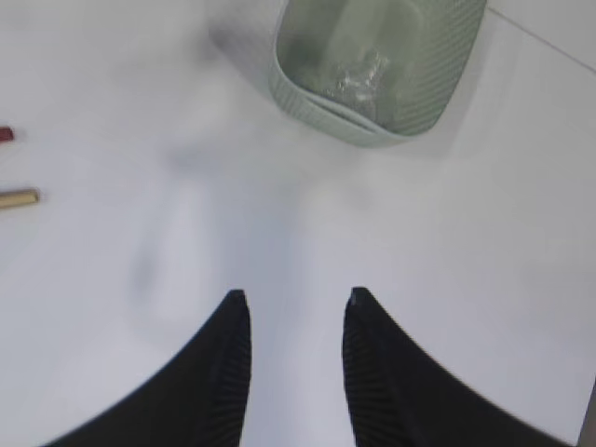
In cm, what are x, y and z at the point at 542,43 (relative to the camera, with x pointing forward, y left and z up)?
(51.1, -26.9, 18.0)

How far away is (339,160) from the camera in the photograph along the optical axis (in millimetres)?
440

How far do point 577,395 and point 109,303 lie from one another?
1.505ft

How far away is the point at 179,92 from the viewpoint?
16.31 inches

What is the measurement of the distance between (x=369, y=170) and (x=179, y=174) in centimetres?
17.9

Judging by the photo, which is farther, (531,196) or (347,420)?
(531,196)

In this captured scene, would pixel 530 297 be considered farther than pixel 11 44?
Yes

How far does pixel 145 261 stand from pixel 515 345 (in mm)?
361

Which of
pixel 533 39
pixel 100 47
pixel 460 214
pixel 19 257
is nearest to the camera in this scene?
pixel 19 257

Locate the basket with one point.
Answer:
(307, 88)

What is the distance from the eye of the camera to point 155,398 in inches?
2.85

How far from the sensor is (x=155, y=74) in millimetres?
412

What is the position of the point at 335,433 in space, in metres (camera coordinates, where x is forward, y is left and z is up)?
(0.403, -0.031, -0.200)

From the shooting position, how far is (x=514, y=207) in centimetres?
47.6

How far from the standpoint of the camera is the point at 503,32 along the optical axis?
0.50 metres

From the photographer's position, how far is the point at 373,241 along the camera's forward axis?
436 mm

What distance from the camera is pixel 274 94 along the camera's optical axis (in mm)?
412

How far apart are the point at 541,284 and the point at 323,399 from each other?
0.25 m
